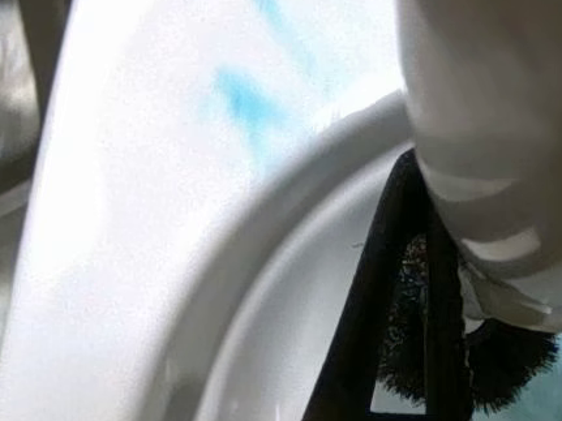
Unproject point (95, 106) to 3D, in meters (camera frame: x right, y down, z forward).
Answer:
(-0.058, -0.034, 0.289)

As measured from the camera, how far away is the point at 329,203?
0.320 meters

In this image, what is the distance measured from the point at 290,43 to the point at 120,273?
9.0 cm

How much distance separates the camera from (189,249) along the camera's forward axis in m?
0.273

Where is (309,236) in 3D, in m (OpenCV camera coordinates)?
(0.012, 0.010, 0.332)

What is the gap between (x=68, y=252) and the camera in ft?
0.931

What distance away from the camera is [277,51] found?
274 mm

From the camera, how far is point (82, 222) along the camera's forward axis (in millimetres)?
284

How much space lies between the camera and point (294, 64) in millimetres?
272

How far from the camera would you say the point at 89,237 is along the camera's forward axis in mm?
283

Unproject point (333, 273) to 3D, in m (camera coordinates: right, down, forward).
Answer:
(0.022, 0.025, 0.346)

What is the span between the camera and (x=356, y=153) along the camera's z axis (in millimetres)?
290

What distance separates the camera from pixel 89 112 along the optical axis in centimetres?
28.9
